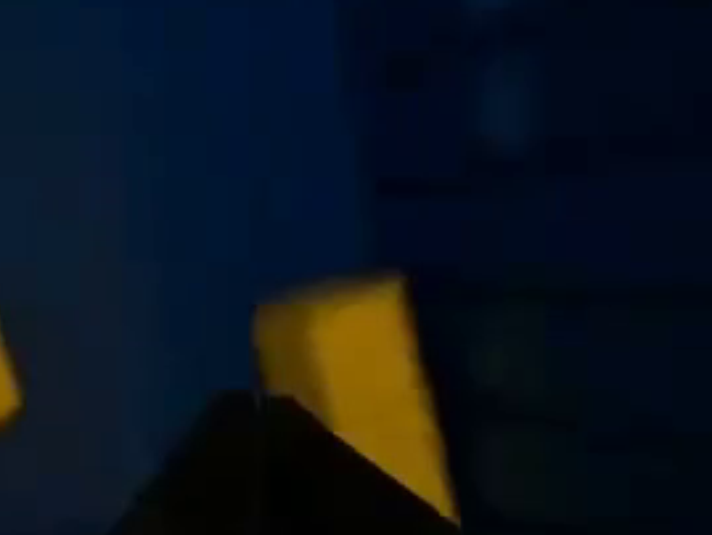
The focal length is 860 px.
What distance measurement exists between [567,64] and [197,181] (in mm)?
94

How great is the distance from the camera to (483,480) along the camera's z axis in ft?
0.809

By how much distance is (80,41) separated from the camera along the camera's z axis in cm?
20.7

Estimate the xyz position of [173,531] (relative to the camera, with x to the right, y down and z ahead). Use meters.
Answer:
(-0.014, 0.021, 0.066)

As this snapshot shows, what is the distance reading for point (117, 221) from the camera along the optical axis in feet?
0.698

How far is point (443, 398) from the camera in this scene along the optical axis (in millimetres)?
253

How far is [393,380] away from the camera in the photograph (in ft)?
0.727

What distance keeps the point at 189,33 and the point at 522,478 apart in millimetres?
147

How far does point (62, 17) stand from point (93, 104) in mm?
23

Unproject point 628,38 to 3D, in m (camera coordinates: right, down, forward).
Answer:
(0.057, -0.049, 0.201)

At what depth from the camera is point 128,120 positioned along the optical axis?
21.5cm

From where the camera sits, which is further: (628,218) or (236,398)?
(628,218)

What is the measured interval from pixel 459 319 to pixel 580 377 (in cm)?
3.7

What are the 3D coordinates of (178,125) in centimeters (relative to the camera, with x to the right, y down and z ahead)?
(-4.8, -3.8, 22.4)

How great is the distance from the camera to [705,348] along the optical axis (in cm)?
20.0

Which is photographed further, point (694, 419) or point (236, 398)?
point (694, 419)

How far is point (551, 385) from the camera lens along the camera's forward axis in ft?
0.746

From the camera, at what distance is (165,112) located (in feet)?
0.729

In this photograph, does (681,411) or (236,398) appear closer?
(236,398)

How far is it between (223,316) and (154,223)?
32mm
